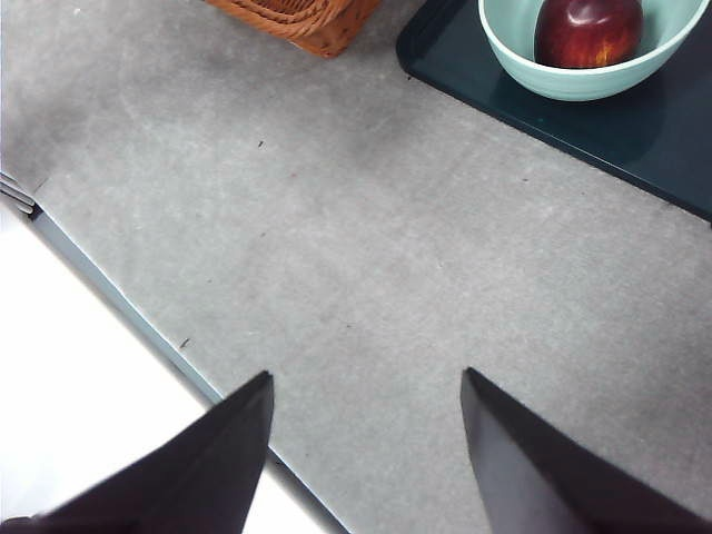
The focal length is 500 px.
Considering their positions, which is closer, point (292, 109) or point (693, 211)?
point (693, 211)

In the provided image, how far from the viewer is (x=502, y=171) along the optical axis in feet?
1.053

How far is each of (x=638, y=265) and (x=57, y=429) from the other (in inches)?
15.25

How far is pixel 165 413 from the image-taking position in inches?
12.98

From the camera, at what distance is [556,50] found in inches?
11.45

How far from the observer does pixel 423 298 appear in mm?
306

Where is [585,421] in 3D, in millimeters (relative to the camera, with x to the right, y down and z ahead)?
(114, 80, 260)

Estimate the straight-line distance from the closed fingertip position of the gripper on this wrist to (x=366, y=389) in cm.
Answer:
18.0

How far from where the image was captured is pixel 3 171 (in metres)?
0.457

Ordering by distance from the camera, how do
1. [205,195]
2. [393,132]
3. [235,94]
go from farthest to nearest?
[235,94] > [205,195] > [393,132]

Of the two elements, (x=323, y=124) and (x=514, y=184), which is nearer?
(x=514, y=184)

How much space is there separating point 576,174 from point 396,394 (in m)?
0.172

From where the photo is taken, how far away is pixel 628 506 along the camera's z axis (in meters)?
0.068

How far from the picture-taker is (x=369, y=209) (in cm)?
33.8

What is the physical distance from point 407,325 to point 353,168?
0.121 m

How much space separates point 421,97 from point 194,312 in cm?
22.0

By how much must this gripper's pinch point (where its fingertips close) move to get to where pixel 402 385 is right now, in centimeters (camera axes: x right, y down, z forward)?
(2.1, 4.0, 16.9)

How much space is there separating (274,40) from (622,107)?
0.892 feet

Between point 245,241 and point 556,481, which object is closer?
point 556,481

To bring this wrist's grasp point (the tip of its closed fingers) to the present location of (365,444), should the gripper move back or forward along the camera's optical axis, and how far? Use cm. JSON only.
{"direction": "forward", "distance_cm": 16.4}

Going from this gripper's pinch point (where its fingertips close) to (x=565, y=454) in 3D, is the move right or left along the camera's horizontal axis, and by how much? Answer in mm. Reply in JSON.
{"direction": "right", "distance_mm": 32}

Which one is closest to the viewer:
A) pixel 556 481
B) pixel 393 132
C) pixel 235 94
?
pixel 556 481

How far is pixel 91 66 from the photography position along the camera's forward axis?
473 mm

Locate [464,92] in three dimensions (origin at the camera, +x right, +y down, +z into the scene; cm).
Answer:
(6.8, -11.8, 34.3)

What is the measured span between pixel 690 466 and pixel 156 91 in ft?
1.513

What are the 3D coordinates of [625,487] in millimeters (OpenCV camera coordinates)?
(38, 32, 73)

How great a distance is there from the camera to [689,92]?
302 mm
